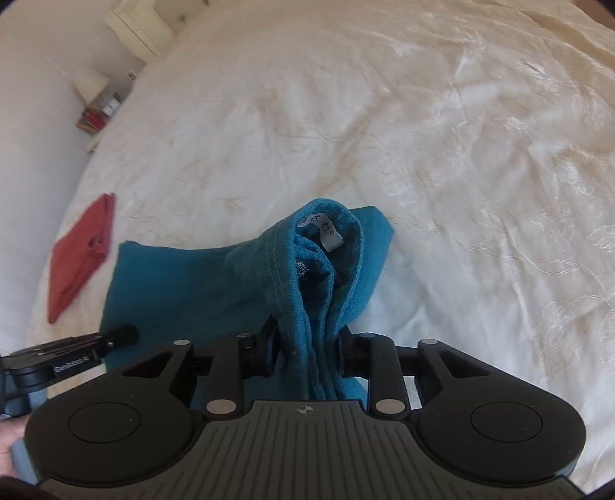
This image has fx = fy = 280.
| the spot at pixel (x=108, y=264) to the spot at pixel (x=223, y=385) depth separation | 0.354 m |
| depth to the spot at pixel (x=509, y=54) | 0.244 m |
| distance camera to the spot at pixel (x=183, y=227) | 0.355 m |
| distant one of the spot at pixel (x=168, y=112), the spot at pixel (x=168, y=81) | the spot at pixel (x=168, y=81) |
